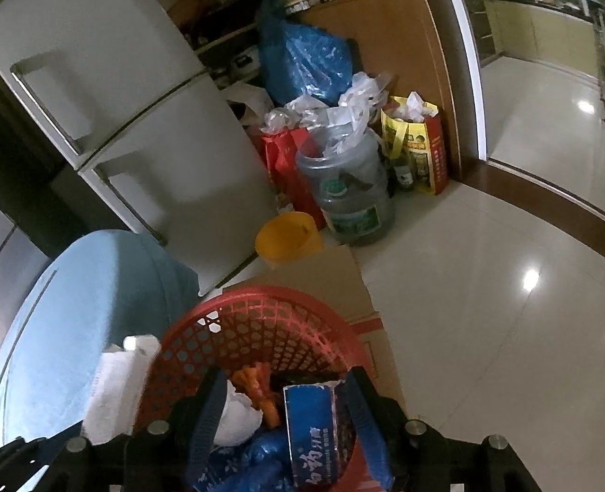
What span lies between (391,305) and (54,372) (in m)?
0.82

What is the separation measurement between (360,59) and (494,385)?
1.19 metres

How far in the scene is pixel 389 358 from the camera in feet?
1.06

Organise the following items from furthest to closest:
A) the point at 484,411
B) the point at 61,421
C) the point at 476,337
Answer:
the point at 476,337 > the point at 484,411 > the point at 61,421

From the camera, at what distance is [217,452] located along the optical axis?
21.6cm

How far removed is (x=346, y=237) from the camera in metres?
1.00

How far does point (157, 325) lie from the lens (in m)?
0.31

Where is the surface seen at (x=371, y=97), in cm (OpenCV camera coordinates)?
(26.2, -56.6, 97.5)

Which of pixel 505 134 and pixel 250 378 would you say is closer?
pixel 250 378

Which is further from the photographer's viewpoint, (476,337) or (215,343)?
(476,337)

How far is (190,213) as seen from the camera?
3.122 feet

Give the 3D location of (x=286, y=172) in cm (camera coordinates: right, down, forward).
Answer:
(-5.3, -26.6, 102.7)

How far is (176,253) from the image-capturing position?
96.8 centimetres

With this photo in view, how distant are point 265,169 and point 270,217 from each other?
0.19 meters

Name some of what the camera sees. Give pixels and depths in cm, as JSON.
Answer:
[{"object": "white box", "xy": [118, 388], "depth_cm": 15.1}, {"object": "yellow bucket", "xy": [288, 241], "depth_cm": 93.1}, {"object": "red basket", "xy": [326, 314], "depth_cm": 23.6}, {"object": "crumpled white paper", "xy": [238, 418], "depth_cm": 22.3}, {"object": "blue carton", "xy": [311, 435], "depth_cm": 19.8}, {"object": "white fridge", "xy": [165, 151], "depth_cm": 81.2}]

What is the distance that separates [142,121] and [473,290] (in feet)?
3.62

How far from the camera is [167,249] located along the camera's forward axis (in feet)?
3.08

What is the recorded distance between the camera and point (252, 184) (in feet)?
3.47
